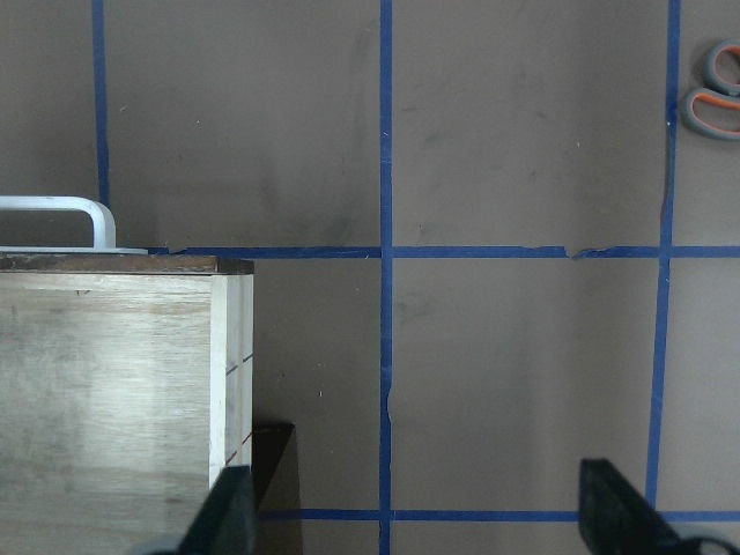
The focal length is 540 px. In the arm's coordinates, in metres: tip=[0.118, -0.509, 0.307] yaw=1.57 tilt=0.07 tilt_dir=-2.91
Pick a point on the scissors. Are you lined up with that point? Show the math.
Scissors: at (720, 93)
Spot straight below the gripper: (395, 331)
Offset right in the picture ~ 0.269 m
Offset up in the picture ~ 0.194 m
Picture right, in the arm's axes = (cos(yaw), sin(yaw)) = (cos(1.57), sin(1.57)) = (0.001, 1.000)
Picture up, in the arm's axes = (-sin(yaw), cos(yaw)) = (-1.000, 0.001)
Move = offset right * picture right + offset up * picture up = 0.269 * (0.001, 1.000) + 0.194 * (-1.000, 0.001) = (-0.194, 0.269) m
New position = tip + move = (0.118, -0.509) + (-0.194, 0.269) = (-0.076, -0.240) m
Distance to move = sqrt((-0.194)**2 + 0.269**2) = 0.332 m
Lined up (within 0.02 m)? 0.332 >= 0.02, so no
